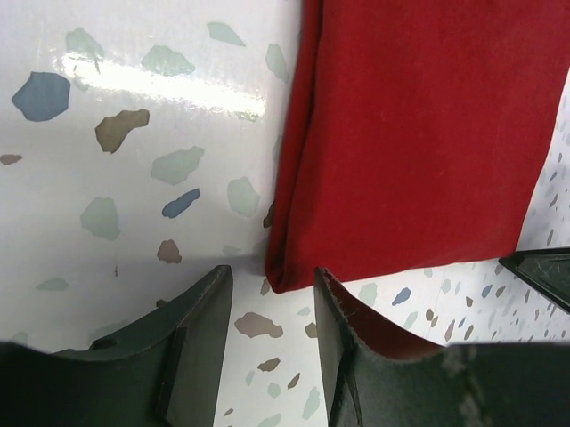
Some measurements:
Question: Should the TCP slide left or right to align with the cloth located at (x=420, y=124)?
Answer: Right.

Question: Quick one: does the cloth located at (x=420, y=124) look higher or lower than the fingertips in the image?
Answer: Higher.

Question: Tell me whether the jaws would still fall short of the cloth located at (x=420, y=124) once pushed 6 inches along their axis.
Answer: No.

